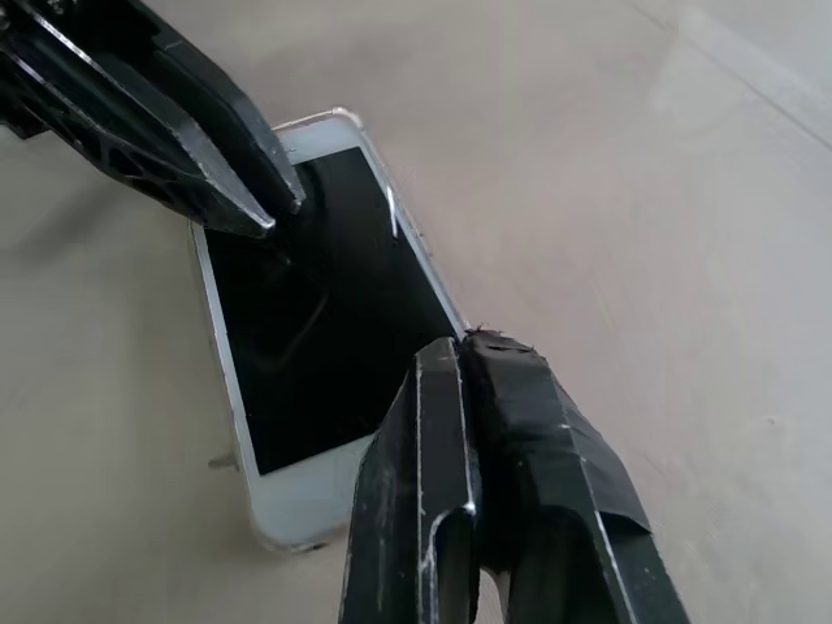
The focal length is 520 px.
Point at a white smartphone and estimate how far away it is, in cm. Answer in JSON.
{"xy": [321, 312], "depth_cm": 12.7}
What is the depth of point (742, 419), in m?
0.123
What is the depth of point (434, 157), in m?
0.165
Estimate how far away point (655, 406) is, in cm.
12.5
